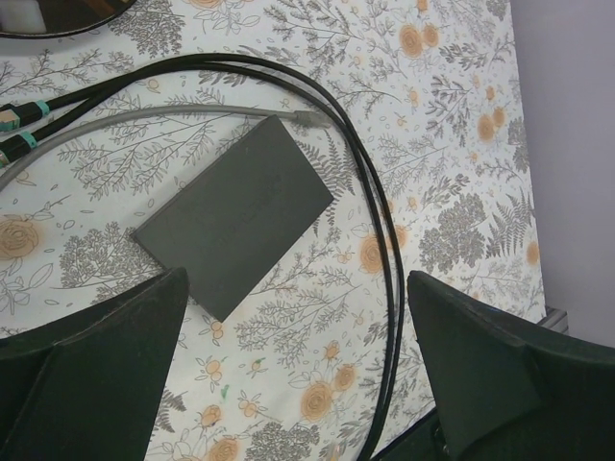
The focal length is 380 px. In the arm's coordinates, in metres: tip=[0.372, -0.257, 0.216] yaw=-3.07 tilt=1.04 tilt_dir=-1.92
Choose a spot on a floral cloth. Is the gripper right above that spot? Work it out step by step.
Floral cloth: pixel (279, 383)
Spot straight below the gripper: (174, 261)
Gap right in the image ≈ 0.111 m
Gap up in the image ≈ -0.123 m
Image right, in the arm's axes = (cos(yaw), sin(yaw)) = (cos(-3.07), sin(-3.07)) = (-0.997, -0.072)
Image up, in the arm's axes = (-sin(yaw), cos(yaw)) = (0.072, -0.997)
Move = gap right × image right + gap up × image up = 0.111 × (-0.997, -0.072) + (-0.123) × (0.072, -0.997) = (-0.120, 0.115) m
New position = tip + move = (0.372, -0.257) + (-0.120, 0.115) = (0.252, -0.142) m
Length of the move = √((-0.120)² + 0.115²) = 0.166 m
Lined up (within 0.02 m)? 0.166 ≥ 0.02, so no
